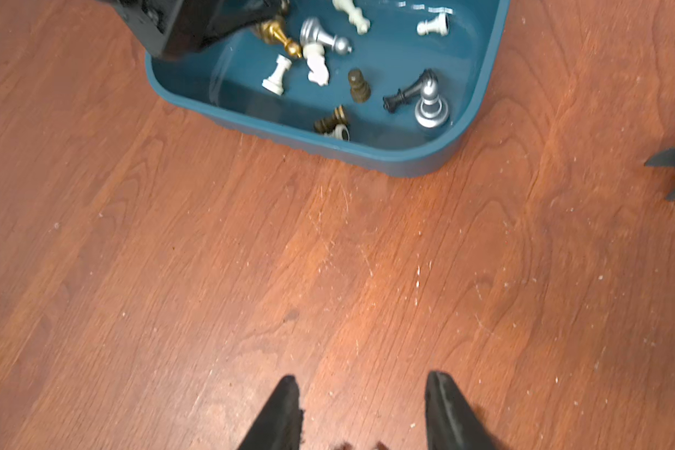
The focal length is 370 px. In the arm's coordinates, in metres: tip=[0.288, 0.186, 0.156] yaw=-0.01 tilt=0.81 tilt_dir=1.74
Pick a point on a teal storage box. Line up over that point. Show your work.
Teal storage box: at (495, 37)
Where the gripper would land: (413, 355)
Error right in the picture ≈ 0.056 m
Error up in the picture ≈ 0.163 m
Picture right, in the arm's axes = (cos(yaw), sin(yaw)) = (cos(-0.01), sin(-0.01)) = (1.000, -0.010)
Picture up, in the arm's axes = (-sin(yaw), cos(yaw)) = (0.010, 1.000)
Move = error right × picture right + error up × picture up = 0.056 × (1.000, -0.010) + 0.163 × (0.010, 1.000) = (0.058, 0.162) m
Goal = tip + move = (0.288, 0.186) + (0.058, 0.162) = (0.346, 0.348) m
Length of the move = √(0.058² + 0.162²) = 0.172 m
Lined up before moving (within 0.02 m)? 0.172 ≥ 0.02, so no
